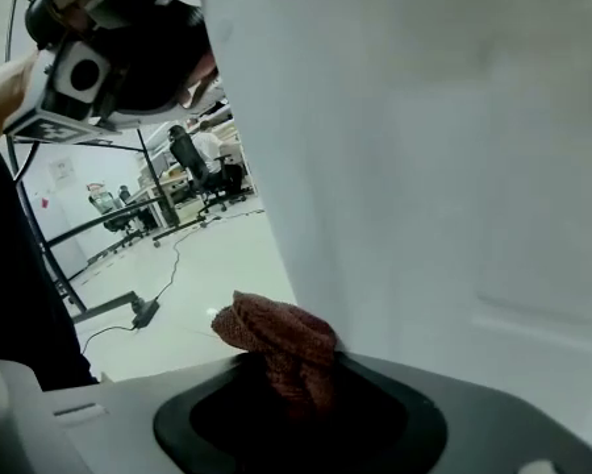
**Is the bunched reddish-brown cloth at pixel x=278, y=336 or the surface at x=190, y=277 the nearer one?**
bunched reddish-brown cloth at pixel x=278, y=336

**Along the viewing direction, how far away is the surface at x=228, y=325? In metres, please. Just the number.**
0.091

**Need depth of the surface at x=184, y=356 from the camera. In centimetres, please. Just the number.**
37.1

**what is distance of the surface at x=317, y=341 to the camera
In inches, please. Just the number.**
3.5

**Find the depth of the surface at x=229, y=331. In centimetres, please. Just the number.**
9.1

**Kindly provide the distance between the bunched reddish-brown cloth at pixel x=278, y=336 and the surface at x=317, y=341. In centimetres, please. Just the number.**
2.0

